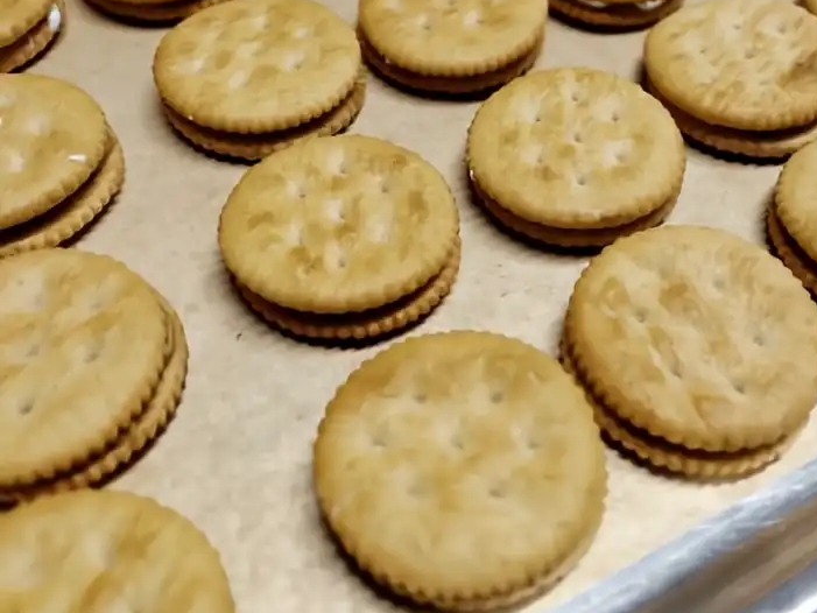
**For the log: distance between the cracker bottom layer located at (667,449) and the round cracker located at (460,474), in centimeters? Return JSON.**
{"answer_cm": 3.7}

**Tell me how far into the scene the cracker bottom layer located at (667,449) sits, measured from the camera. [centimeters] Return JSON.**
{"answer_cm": 27.2}

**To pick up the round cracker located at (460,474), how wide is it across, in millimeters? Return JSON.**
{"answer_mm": 48}

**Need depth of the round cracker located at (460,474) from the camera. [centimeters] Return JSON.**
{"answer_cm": 26.0}

